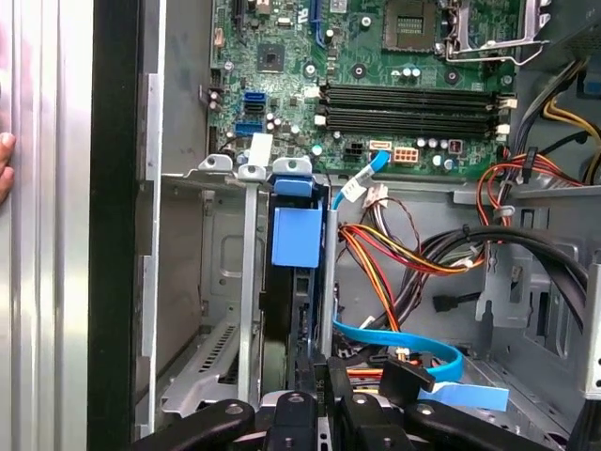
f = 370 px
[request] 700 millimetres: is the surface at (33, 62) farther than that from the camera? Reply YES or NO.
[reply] NO
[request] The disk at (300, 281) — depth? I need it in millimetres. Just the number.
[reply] 175
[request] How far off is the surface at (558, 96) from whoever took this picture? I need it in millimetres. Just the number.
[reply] 305
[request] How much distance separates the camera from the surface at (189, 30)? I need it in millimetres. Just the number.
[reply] 256
